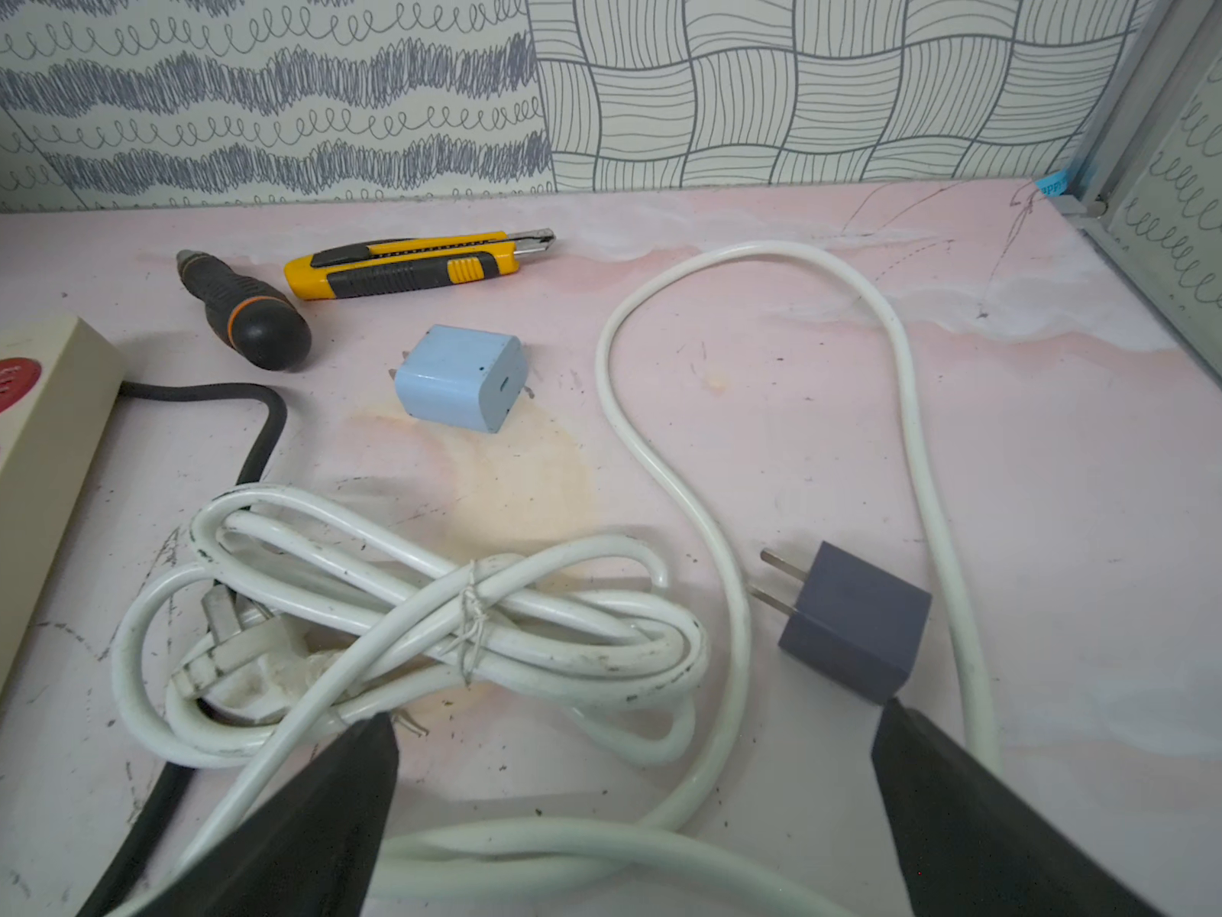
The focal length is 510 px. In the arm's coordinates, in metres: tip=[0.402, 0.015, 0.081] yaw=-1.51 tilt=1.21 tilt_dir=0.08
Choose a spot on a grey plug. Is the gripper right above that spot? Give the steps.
Grey plug: at (855, 620)
Going straight down, the gripper lands at: (642, 813)
Error right in the picture ≈ 0.063 m
Error up in the picture ≈ 0.040 m
Picture right, in the arm's axes = (cos(yaw), sin(yaw)) = (cos(-1.51), sin(-1.51)) = (0.061, -0.998)
Picture up, in the arm's axes = (-sin(yaw), cos(yaw)) = (0.998, 0.061)
Move = error right * picture right + error up * picture up = 0.063 * (0.061, -0.998) + 0.040 * (0.998, 0.061) = (0.044, -0.060) m
New position = tip + move = (0.402, 0.015) + (0.044, -0.060) = (0.446, -0.045) m
Length of the move = sqrt(0.044^2 + (-0.060)^2) = 0.074 m
Lined up (within 0.02 m)? 0.074 >= 0.02, so no
